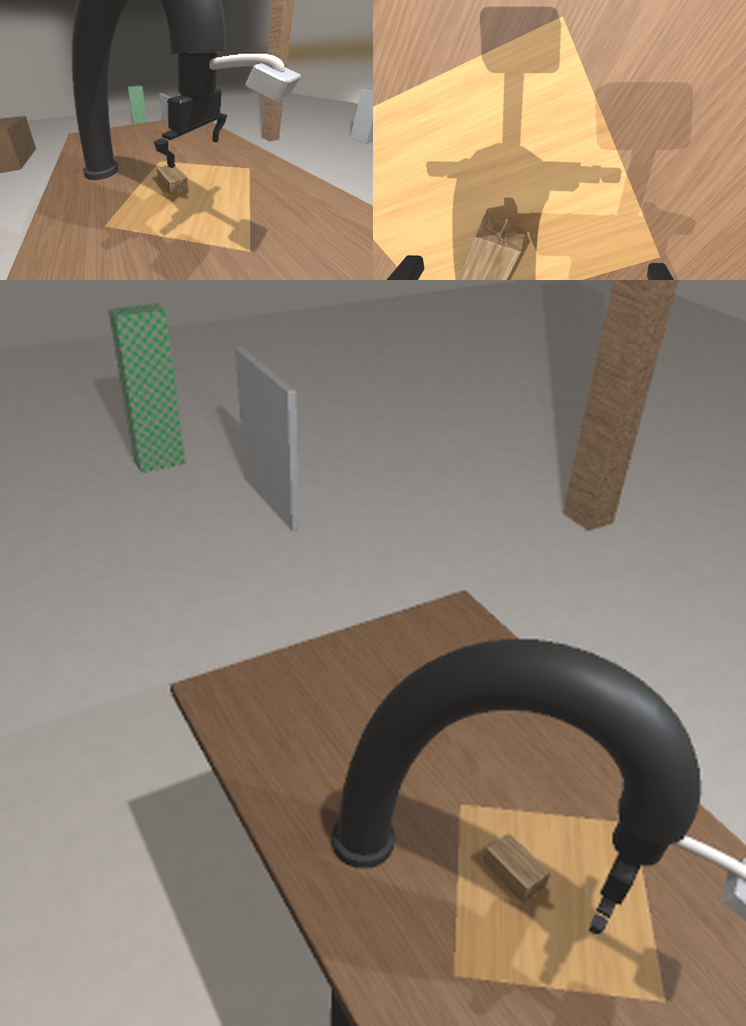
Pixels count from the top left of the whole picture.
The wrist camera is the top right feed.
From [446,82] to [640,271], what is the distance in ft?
0.92

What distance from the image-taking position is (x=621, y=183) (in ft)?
0.94

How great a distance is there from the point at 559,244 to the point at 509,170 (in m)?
0.10

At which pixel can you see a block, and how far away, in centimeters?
(493, 250), 28.2 centimeters

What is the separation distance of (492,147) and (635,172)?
0.440 feet

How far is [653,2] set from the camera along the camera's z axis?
223 millimetres

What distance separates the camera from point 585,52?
239 mm

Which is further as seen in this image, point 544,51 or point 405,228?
point 405,228

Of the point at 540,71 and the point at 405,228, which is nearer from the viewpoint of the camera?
the point at 540,71

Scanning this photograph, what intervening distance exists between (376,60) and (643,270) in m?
0.33

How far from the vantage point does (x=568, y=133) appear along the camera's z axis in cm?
26.7

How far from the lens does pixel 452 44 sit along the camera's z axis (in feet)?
0.79

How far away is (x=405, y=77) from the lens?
251 mm

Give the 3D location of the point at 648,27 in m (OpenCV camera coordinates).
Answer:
(0.068, -0.086, 0.230)

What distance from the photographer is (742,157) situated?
0.27 m

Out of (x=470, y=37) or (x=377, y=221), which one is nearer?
(x=470, y=37)

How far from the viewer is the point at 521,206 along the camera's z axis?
301 millimetres

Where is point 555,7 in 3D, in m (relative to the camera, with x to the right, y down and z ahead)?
(-0.003, -0.100, 0.226)
